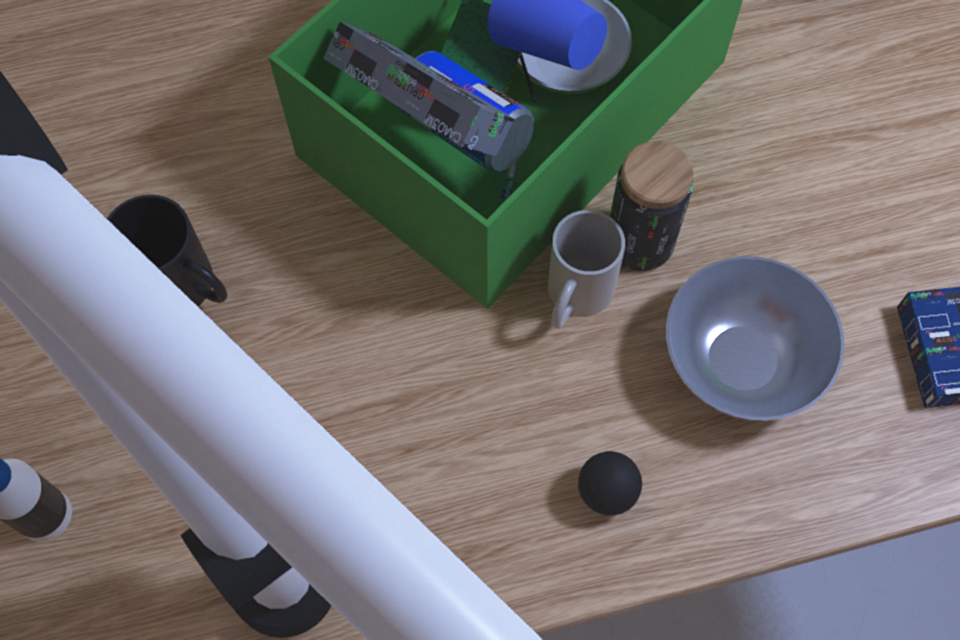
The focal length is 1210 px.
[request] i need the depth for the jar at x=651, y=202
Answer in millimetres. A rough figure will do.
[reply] 1052 mm
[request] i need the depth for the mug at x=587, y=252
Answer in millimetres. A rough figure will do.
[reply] 1169 mm
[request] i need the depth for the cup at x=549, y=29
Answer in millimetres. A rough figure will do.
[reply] 1114 mm
